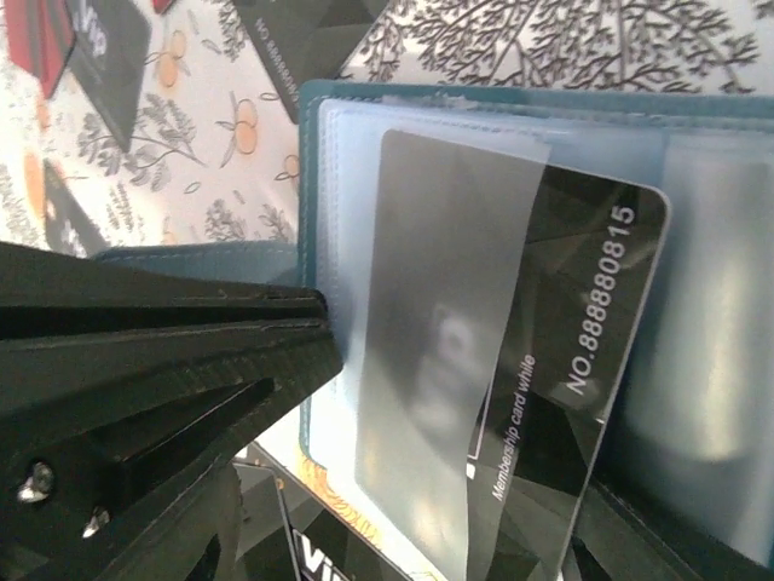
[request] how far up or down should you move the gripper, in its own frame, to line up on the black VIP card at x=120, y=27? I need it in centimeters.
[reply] 7.9 cm up
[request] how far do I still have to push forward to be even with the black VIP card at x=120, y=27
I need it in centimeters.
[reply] about 13.3 cm
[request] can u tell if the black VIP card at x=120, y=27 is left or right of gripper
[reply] left
